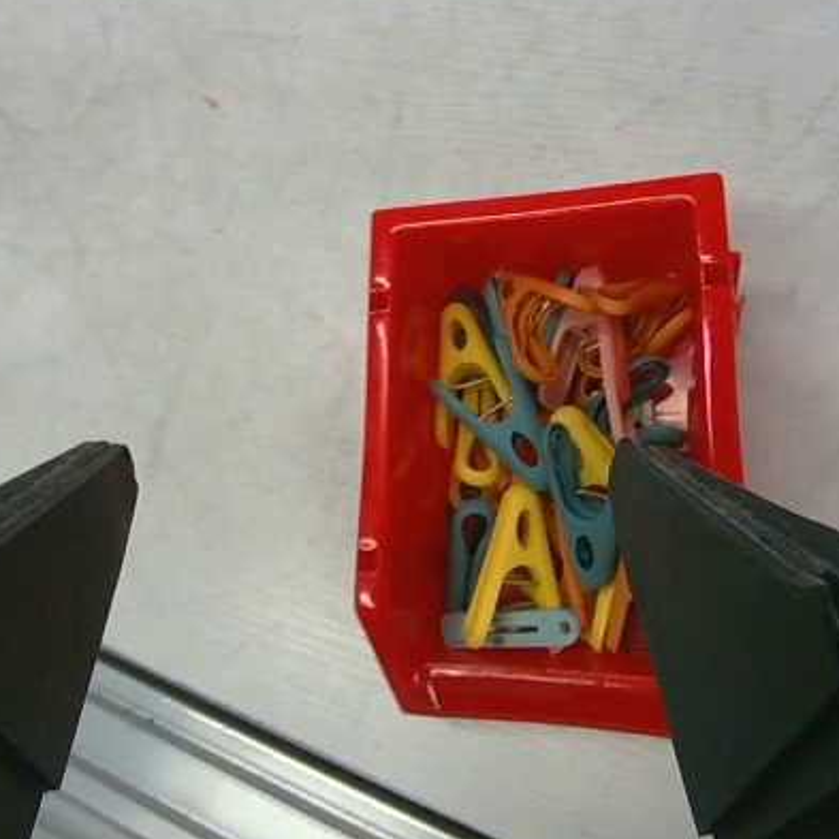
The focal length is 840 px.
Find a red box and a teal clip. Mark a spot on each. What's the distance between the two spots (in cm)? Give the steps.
Red box: at (662, 227), depth: about 27.9 cm
Teal clip: at (586, 515), depth: about 28.6 cm
Difference in the image plane: about 10.0 cm
Depth difference = 28.6 - 27.9 = 0.7 cm
Distance = sqrt(difference in the image plane^2 + depth difference^2) = sqrt(10.0^2 + 0.7^2) = 10.0 cm
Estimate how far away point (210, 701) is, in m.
0.37
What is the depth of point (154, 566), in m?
0.39
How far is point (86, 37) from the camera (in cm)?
48.7
